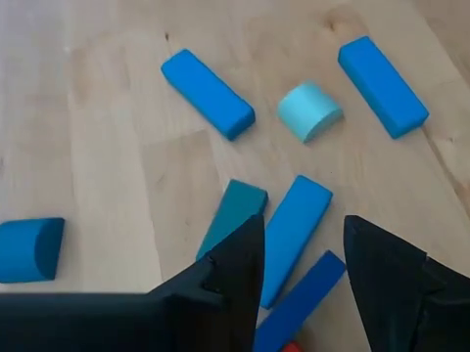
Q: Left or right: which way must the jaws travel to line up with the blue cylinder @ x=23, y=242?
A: left
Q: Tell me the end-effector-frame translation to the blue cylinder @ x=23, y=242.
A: left 153 millimetres / down 38 millimetres / forward 56 millimetres
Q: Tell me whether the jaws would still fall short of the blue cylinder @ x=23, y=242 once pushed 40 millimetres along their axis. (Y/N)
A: Y
